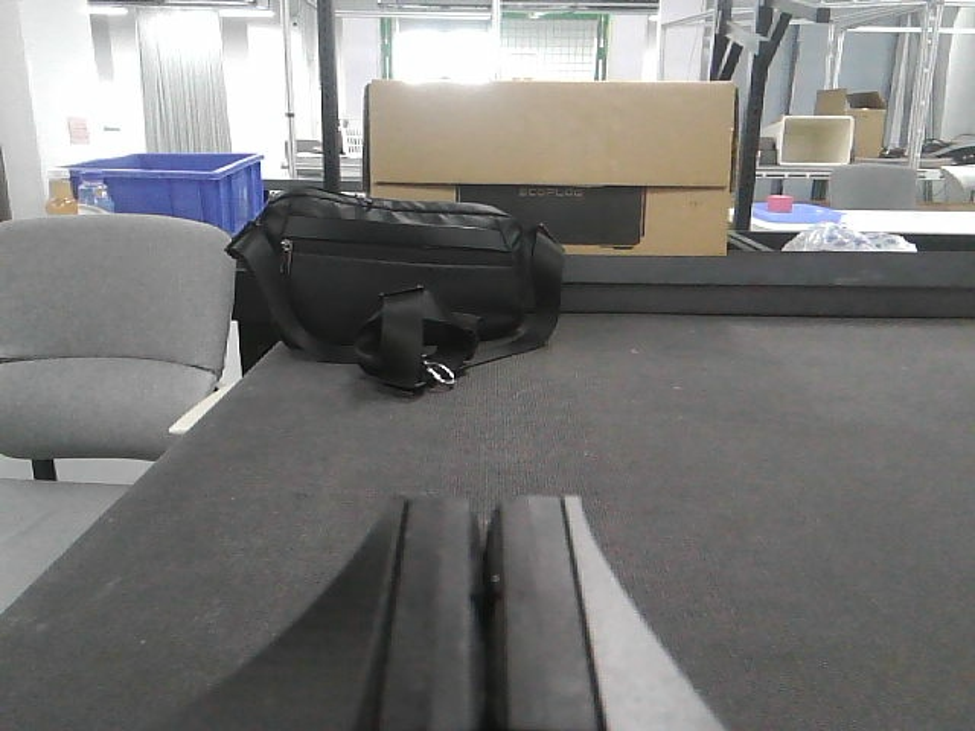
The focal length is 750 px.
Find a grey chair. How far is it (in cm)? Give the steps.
Location: (107, 326)
Endpoints: (118, 215), (118, 457)
Apparent size = 457 - 215 = 242 px
Actual size ≈ 39.2 cm
Depth = focal length · actual size / apparent size = 750 · 39.2 / 242 = 121.5 cm
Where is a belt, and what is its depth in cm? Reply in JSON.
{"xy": [402, 338], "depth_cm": 67.0}
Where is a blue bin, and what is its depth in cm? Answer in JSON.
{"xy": [147, 186], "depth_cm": 148.5}
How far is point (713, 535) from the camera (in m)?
0.45
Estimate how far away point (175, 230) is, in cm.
121.7
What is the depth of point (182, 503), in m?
0.49
